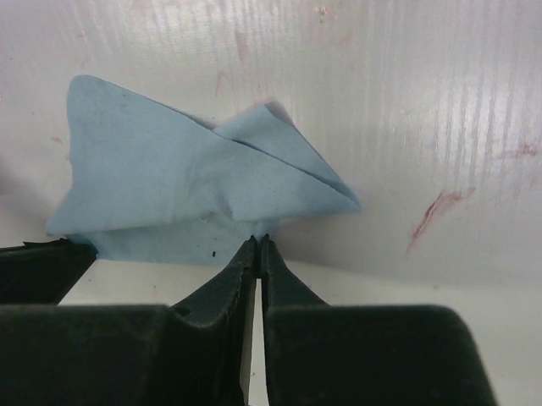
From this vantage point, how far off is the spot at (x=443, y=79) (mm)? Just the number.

100

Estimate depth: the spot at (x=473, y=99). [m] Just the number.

0.100

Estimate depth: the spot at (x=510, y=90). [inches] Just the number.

3.8

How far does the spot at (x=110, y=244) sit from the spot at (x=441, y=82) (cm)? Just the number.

16.9

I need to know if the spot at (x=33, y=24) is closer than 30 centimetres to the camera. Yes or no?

yes

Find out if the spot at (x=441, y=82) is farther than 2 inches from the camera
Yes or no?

yes

